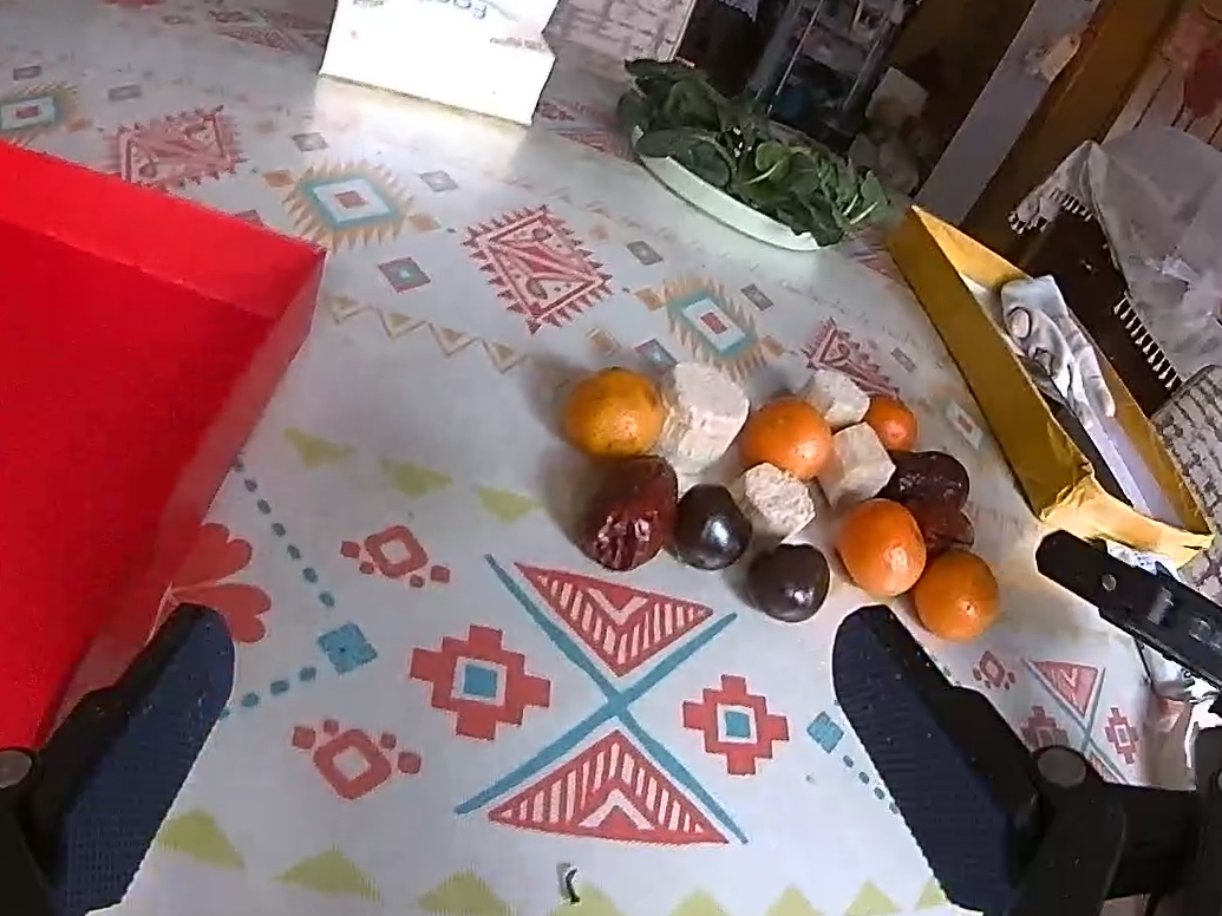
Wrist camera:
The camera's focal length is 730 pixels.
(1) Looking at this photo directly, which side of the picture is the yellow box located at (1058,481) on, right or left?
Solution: right
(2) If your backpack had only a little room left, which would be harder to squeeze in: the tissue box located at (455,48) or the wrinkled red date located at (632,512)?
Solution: the tissue box
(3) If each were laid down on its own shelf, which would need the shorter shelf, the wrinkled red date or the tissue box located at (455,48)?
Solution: the wrinkled red date
